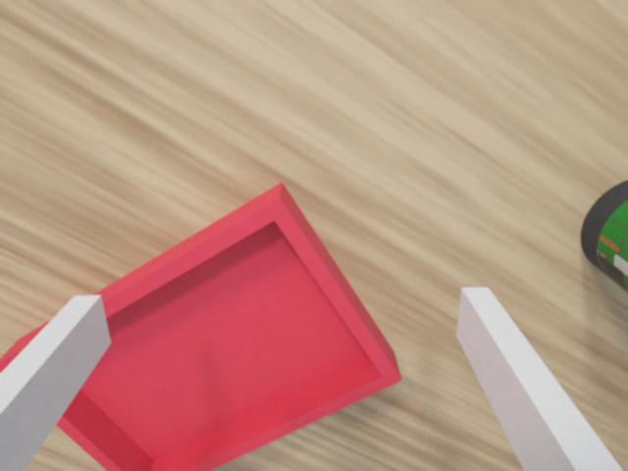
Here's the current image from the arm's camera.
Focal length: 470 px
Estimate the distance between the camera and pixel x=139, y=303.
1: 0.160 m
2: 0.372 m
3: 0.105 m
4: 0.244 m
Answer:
4: 0.244 m
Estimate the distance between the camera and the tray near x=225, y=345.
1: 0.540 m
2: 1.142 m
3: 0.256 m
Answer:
3: 0.256 m
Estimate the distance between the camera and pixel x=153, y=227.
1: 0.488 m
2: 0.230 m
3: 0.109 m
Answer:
2: 0.230 m
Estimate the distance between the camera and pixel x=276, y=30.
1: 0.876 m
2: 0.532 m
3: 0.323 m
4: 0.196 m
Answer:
4: 0.196 m
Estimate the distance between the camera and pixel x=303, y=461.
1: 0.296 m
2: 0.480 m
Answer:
1: 0.296 m
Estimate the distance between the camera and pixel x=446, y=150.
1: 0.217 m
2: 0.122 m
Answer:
1: 0.217 m
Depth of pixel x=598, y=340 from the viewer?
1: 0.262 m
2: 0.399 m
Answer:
1: 0.262 m
